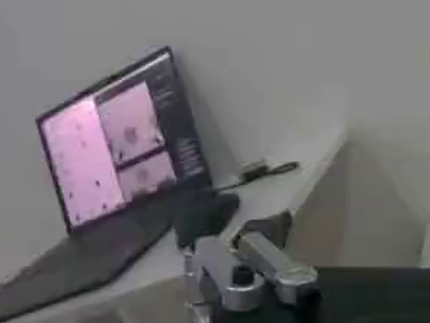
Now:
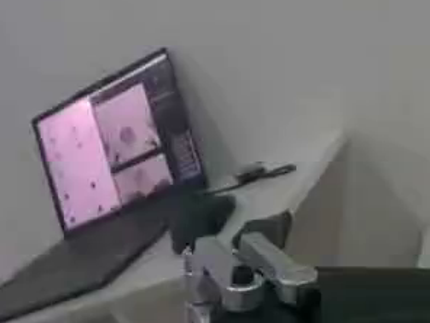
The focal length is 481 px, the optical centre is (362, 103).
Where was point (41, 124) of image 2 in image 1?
[45, 123]
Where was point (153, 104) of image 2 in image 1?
[156, 102]
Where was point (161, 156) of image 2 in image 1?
[165, 154]
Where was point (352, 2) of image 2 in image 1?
[353, 0]
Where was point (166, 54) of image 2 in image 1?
[169, 53]
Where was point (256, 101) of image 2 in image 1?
[258, 99]
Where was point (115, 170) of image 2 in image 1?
[119, 169]
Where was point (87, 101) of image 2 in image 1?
[91, 100]
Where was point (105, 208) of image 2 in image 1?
[109, 206]
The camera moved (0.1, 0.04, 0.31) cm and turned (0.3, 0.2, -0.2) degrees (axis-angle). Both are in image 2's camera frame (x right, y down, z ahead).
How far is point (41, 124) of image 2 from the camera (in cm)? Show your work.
In image 1: (45, 123)
Lens distortion: small
With the camera's turn undone = (45, 123) rotated by (-0.3, -0.2, 0.2) degrees = (42, 124)
Disparity in x = 42 − 41 = 1 px, too small to triangulate
Depth by eye ≈ 95.2 cm
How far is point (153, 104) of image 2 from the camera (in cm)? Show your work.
In image 1: (156, 102)
Lens distortion: small
With the camera's turn undone = (156, 102) rotated by (-0.3, -0.2, 0.2) degrees = (154, 104)
Disparity in x = 154 − 153 = 1 px, too small to triangulate
Depth by eye ≈ 84.2 cm
